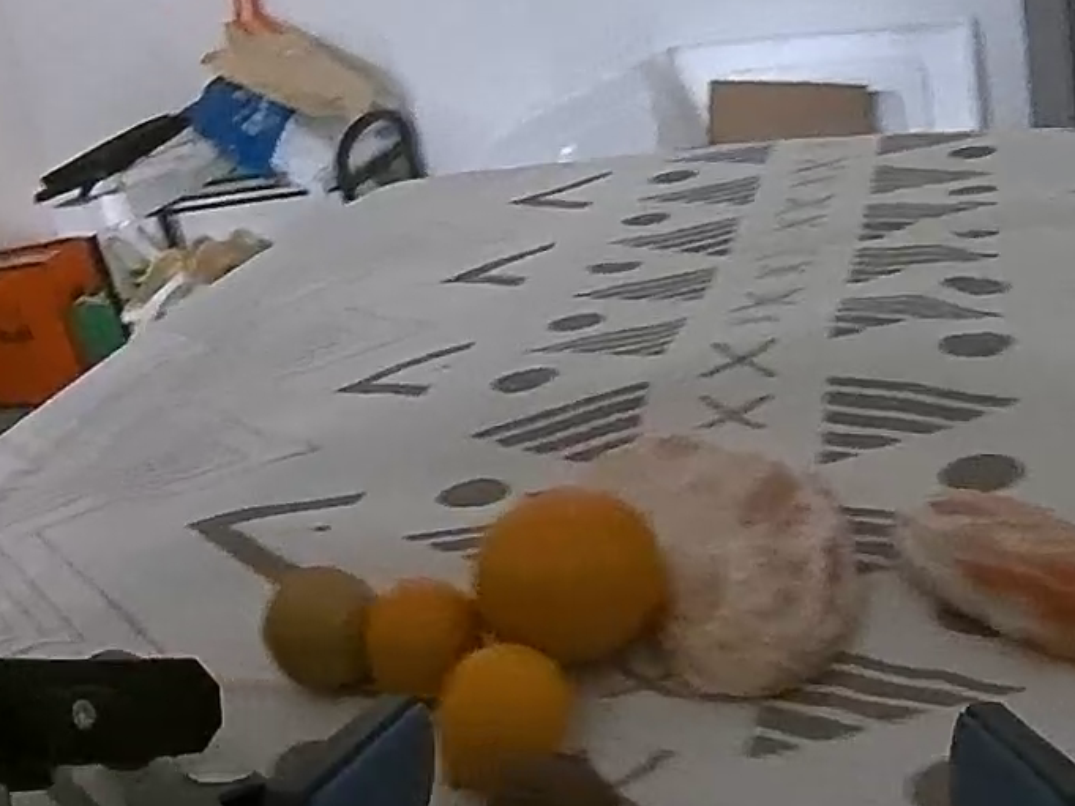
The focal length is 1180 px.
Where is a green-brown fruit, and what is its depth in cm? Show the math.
Position in the image: (316, 615)
Edges: (314, 689), (318, 568)
Span in pixels = sqrt((318 - 314)^2 + (689 - 568)^2) = 121 px
Physical span: about 2.6 cm
Distance = focal length * physical span / span in pixels = 1180 * 2.6 / 121 = 25.4 cm
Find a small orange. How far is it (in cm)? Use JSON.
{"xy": [509, 701], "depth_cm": 21.0}
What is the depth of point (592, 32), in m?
1.781
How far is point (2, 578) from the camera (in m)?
0.304
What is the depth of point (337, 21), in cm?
189.1
